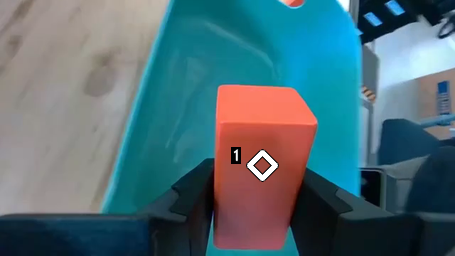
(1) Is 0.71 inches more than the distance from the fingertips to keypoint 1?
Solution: Nope
